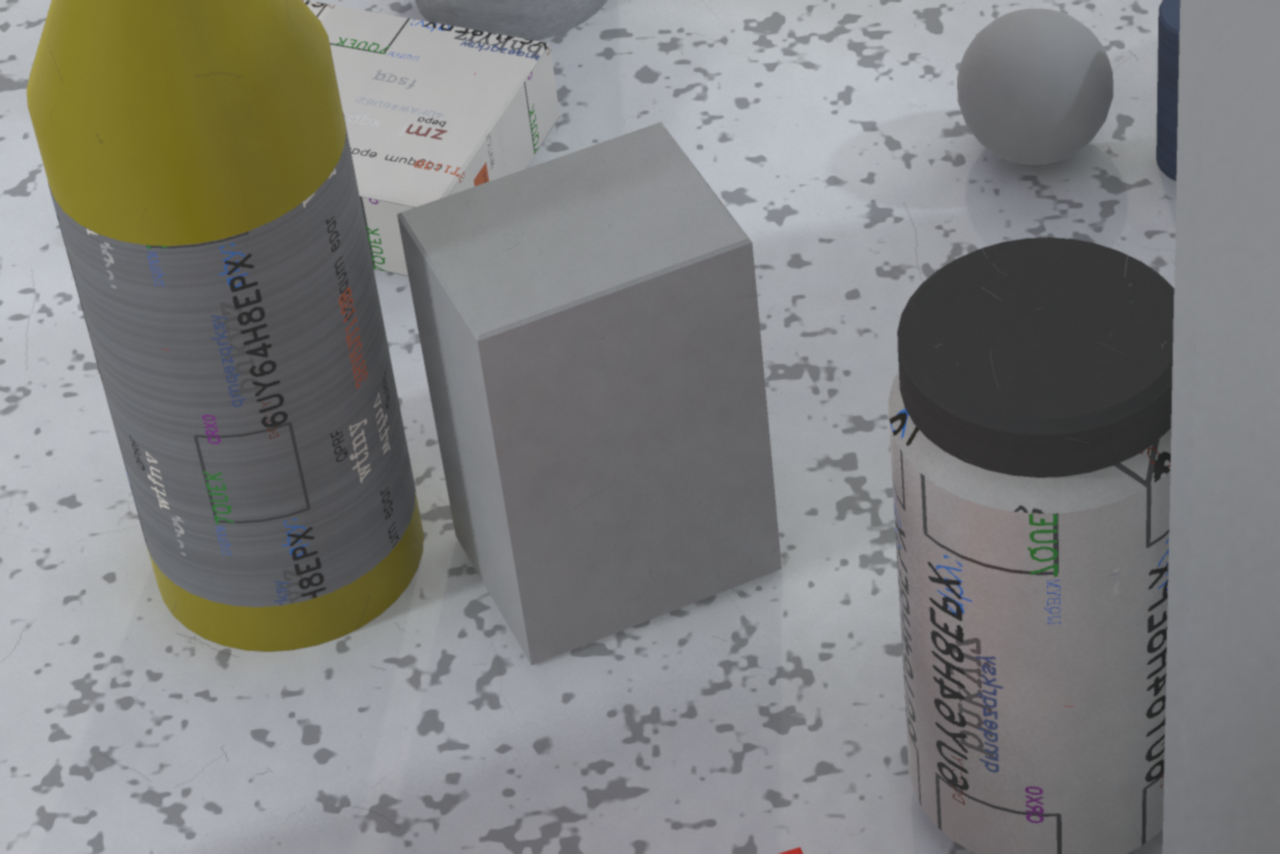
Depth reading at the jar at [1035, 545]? 63.7 cm.
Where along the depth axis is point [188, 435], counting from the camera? 73.1 cm.
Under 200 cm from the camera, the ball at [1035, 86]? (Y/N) Y.
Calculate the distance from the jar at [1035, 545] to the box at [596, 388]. 12.1 cm.
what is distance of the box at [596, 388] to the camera 72.0 cm.
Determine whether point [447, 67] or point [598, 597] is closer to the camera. Point [598, 597].
